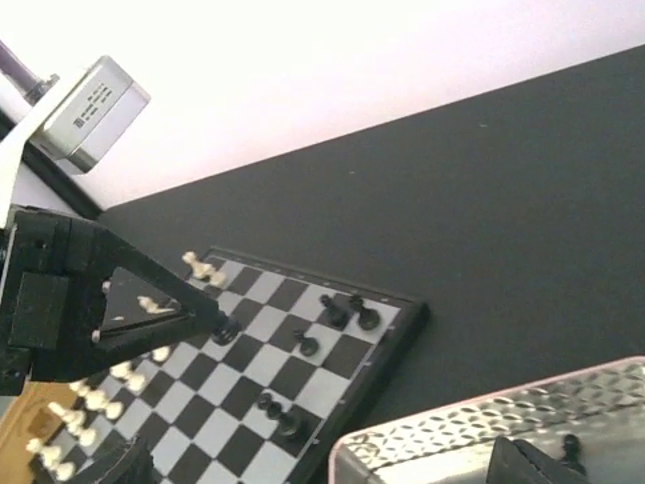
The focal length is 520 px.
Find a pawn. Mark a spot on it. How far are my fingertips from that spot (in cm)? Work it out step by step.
Where the fingertips would meet: pixel (321, 471), depth ≈ 9.6 cm
Pawn: pixel (367, 315), depth ≈ 37.4 cm
Ahead = object depth − fingertip depth = 37.4 − 9.6 = 27.8 cm
Right of the fingertips ≈ 4.1 cm
Down from the fingertips ≈ -1.5 cm
Total distance = √(ahead² + right² + down²) = √(27.8² + 4.1² + (-1.5)²) = 28.1 cm
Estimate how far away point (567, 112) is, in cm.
44.6
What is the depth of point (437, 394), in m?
0.335
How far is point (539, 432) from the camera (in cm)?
28.3
